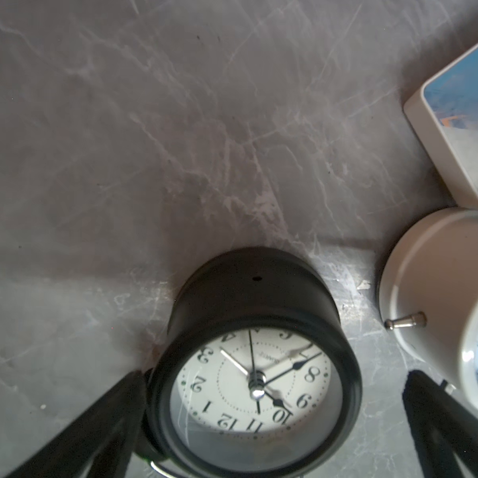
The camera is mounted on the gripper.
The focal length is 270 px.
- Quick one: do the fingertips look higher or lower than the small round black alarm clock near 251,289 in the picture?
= lower
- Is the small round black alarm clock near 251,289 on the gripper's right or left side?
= left
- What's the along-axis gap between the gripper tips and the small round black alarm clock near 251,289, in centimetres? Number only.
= 2.0
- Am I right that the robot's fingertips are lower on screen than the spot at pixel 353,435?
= no
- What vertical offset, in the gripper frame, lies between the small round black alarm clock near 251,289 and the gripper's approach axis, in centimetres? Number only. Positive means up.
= 2.5
